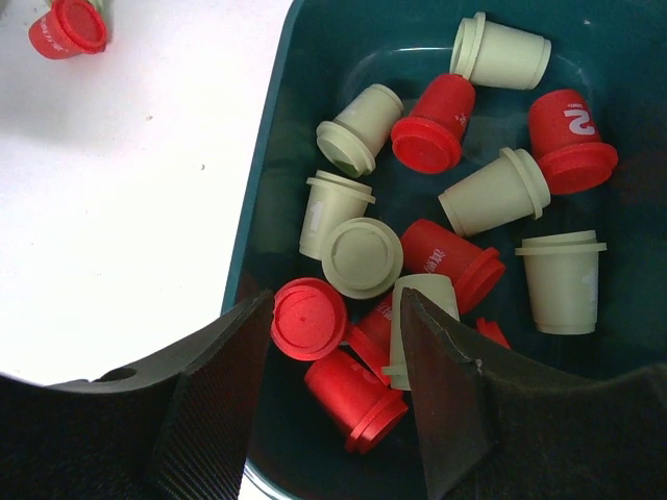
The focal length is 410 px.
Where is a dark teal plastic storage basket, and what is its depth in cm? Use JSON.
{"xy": [341, 46], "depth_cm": 21.9}
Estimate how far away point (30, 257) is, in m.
0.274
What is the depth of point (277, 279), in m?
0.198
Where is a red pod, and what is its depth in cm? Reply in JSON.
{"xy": [427, 138], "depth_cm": 19.2}
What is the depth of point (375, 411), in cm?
17.7
